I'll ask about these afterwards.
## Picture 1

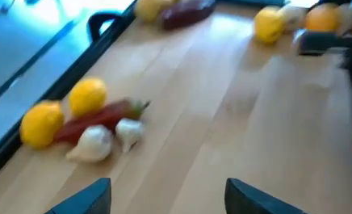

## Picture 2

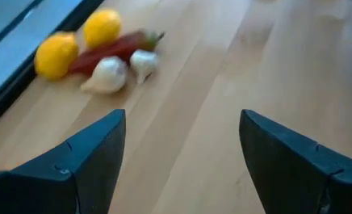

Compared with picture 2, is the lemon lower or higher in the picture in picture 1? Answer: lower
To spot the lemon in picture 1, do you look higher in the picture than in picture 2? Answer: no
